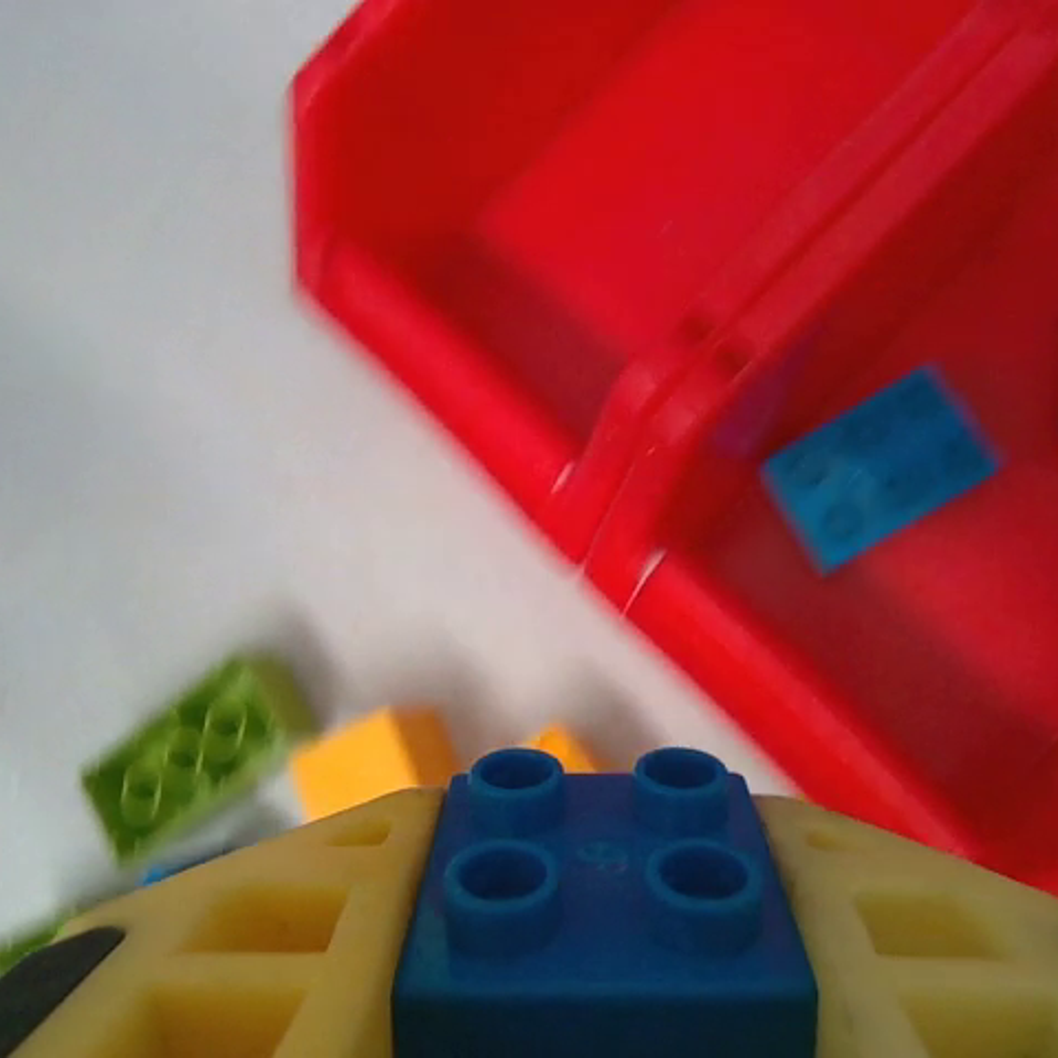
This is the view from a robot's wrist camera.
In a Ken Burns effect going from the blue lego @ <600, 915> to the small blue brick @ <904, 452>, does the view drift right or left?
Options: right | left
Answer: right
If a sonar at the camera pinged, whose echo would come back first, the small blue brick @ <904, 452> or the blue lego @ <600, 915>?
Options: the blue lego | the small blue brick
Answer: the blue lego
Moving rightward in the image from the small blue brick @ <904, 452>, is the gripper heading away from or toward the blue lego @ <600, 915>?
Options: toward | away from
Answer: away from
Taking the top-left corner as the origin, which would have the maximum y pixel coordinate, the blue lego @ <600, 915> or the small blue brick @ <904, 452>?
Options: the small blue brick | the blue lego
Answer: the blue lego
